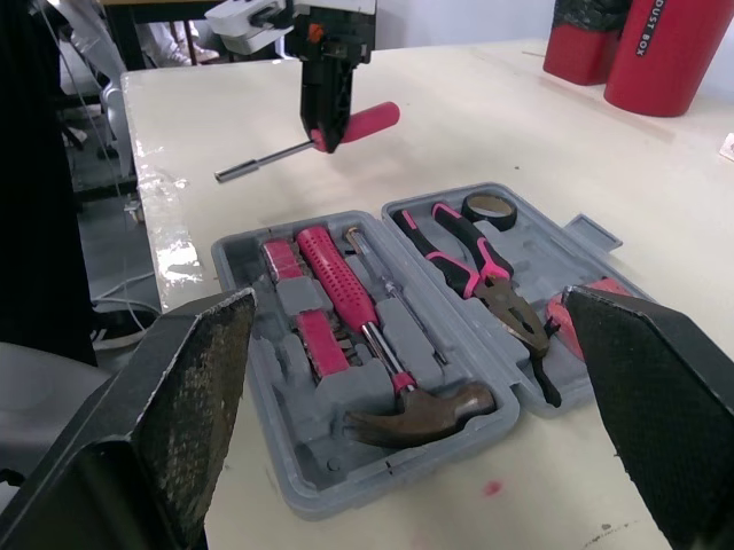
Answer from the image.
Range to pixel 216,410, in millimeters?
Depth: 75 mm.

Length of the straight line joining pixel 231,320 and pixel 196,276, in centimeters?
About 24.7 cm, straight-line.

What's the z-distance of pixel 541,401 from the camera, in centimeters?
Close to 22.3 cm.

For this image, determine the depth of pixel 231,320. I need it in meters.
Somewhere near 0.085 m.

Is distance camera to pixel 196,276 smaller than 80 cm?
yep

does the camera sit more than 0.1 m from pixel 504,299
yep

